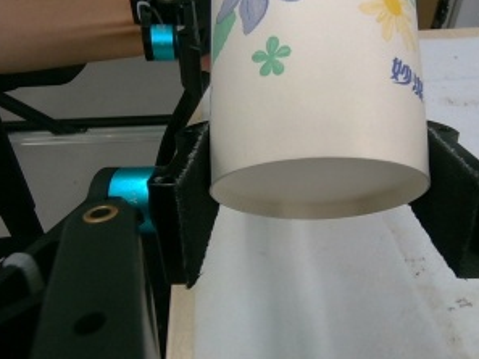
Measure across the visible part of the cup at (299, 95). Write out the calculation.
Actual span ≈ 5.2 cm
Opposite edges: (210, 95), (423, 95)
Span in the image = 423 - 210 = 213 px
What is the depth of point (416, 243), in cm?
24.9
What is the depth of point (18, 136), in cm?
154.3
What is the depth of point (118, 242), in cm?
6.3
